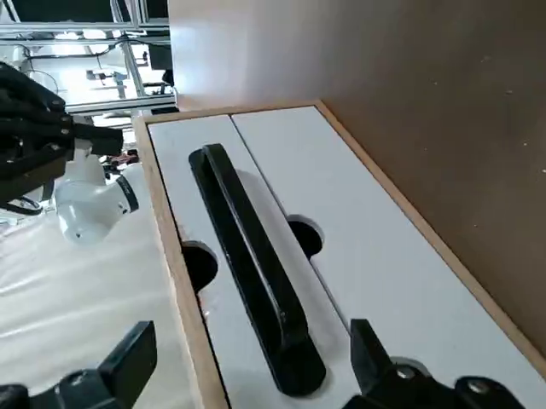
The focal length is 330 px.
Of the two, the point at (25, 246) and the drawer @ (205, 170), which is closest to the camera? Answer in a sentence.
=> Weighing the point at (25, 246) against the drawer @ (205, 170) for camera distance, the nearer is the drawer @ (205, 170).
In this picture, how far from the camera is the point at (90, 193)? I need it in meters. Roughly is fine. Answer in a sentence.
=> The point at (90, 193) lies at roughly 0.73 meters from the camera.
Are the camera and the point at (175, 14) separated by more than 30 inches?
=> yes
